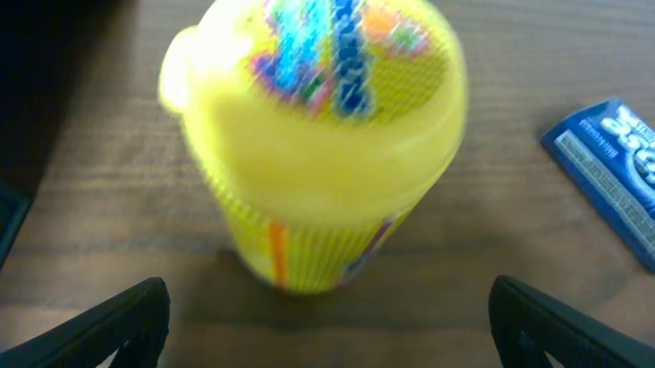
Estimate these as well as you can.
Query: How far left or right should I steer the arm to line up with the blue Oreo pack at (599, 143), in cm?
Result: 12 centimeters to the right
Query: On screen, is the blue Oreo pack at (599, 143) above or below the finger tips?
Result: above
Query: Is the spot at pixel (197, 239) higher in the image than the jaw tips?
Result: yes
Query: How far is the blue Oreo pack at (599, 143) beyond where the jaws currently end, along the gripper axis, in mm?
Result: 72 millimeters
